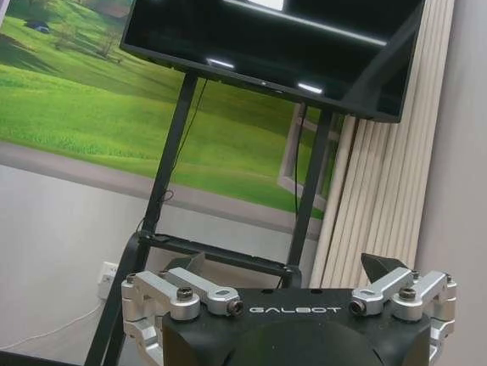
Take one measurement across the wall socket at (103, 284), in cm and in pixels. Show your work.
Physical span ≈ 12.4 cm
Edges: (99, 297), (111, 263)
Apparent span = √((111 - 99)² + (297 - 263)²) = 36 px
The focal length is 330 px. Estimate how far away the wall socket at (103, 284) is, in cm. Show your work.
Depth = focal length × physical span / apparent span = 330 × 12.4 / 36 = 113.7 cm
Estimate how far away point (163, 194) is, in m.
1.142
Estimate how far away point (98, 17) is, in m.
1.284
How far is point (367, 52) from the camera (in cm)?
112.5
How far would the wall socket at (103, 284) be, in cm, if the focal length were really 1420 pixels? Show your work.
Depth = focal length × physical span / apparent span = 1420 × 12.4 / 36 = 489.1 cm
